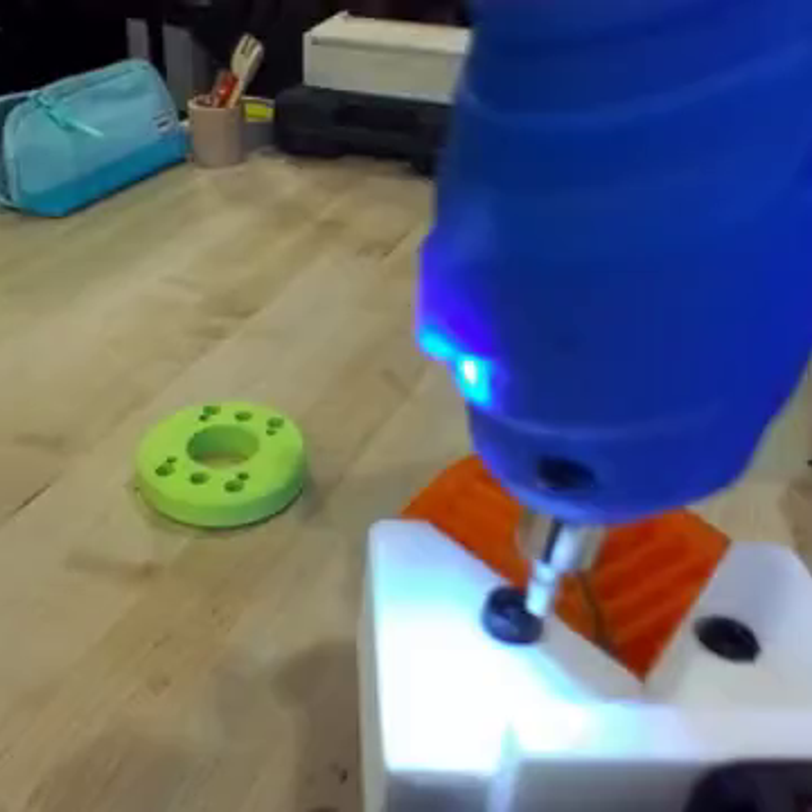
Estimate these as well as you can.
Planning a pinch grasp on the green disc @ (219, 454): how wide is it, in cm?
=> 8.5 cm
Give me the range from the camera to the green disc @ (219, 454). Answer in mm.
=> 446 mm
